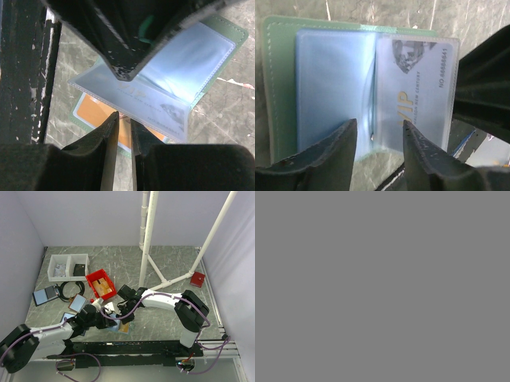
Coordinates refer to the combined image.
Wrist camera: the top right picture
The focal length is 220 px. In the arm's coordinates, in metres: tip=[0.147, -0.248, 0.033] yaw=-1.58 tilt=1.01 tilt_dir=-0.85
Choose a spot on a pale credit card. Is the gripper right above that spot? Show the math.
Pale credit card: pixel (416, 92)
Where the gripper would land: (365, 118)
Gap right in the picture ≈ 0.011 m
Gap up in the picture ≈ 0.024 m
Picture right, in the arm's axes = (cos(yaw), sin(yaw)) = (cos(-1.58), sin(-1.58)) = (-0.009, -1.000)
Picture up, in the arm's axes = (-sin(yaw), cos(yaw)) = (1.000, -0.009)
Move = gap right × picture right + gap up × picture up = 0.011 × (-0.009, -1.000) + 0.024 × (1.000, -0.009) = (0.024, -0.011) m
Goal = tip + move = (0.147, -0.248) + (0.024, -0.011) = (0.171, -0.259) m
Length of the move = √(0.024² + (-0.011)²) = 0.026 m
Lined up (within 0.02 m)? 0.026 ≥ 0.02, so no
